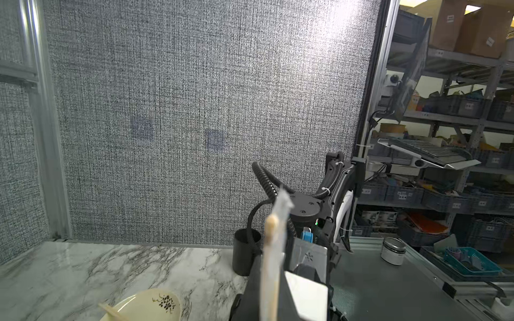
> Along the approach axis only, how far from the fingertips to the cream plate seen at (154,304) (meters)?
0.148 meters
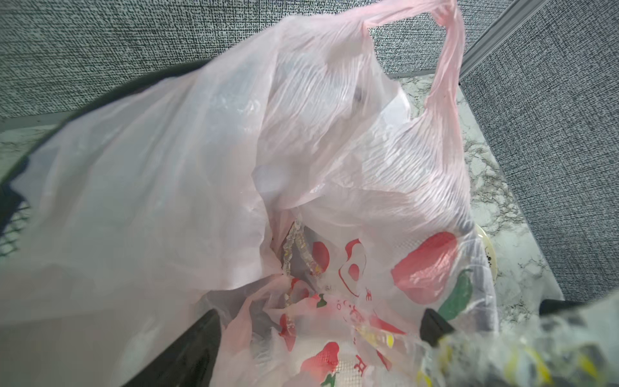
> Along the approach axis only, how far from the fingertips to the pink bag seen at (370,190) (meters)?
0.076 meters
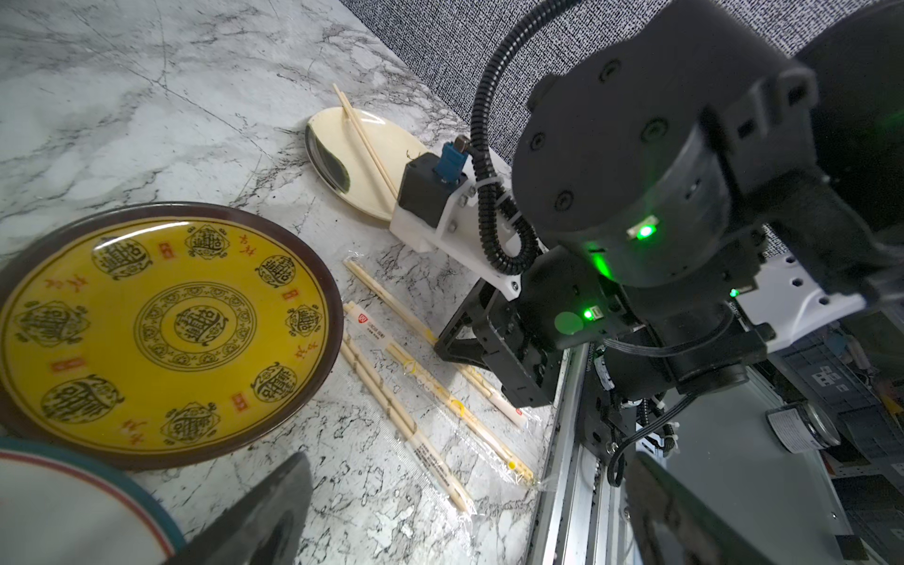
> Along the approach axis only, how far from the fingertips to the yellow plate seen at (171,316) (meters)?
0.087 meters
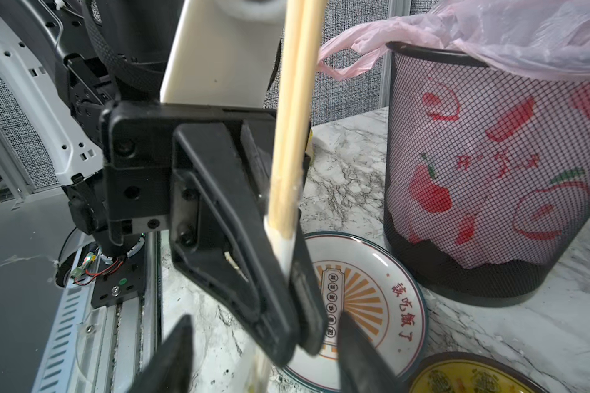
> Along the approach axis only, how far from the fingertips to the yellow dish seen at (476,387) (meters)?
0.089 meters
